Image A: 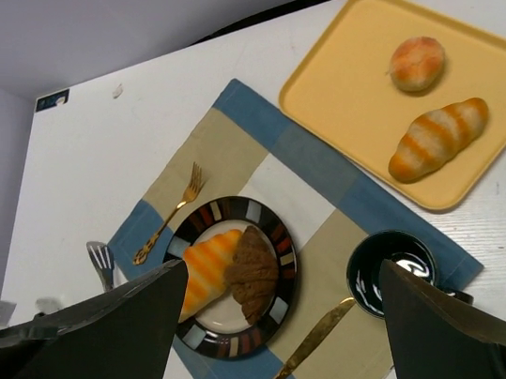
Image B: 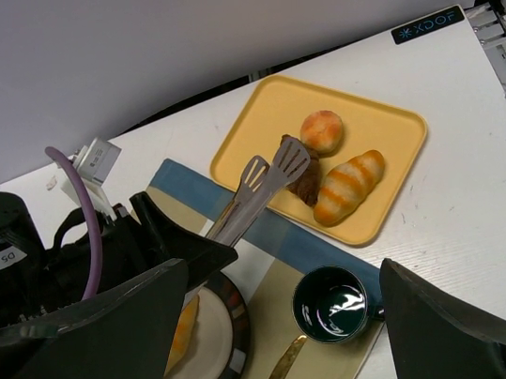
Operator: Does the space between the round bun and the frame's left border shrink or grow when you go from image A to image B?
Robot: shrink
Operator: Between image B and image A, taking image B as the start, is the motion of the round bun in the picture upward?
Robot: yes
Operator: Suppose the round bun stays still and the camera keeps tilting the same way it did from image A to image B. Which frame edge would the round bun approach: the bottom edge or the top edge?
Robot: the bottom edge
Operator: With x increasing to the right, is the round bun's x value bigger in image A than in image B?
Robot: yes
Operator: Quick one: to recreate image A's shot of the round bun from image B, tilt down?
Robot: yes
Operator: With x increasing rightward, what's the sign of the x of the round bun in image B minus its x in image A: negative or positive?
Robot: negative
